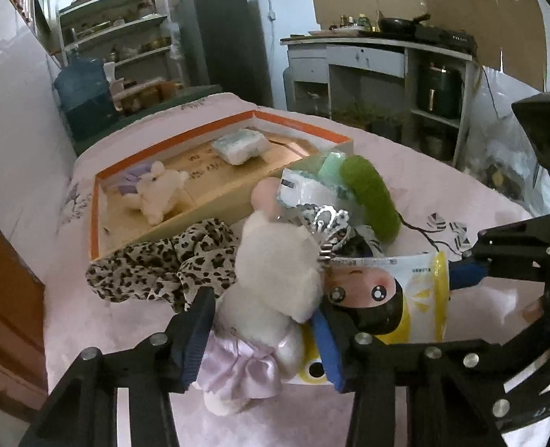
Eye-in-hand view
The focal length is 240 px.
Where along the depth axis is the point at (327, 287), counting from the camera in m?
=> 0.124 metres
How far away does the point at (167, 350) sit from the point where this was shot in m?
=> 0.070 metres
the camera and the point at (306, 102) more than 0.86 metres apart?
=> yes
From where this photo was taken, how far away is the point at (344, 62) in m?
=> 1.132 metres
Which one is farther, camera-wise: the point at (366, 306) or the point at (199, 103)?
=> the point at (199, 103)
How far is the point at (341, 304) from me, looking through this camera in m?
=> 0.121 metres
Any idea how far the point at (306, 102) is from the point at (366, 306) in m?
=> 1.761 metres
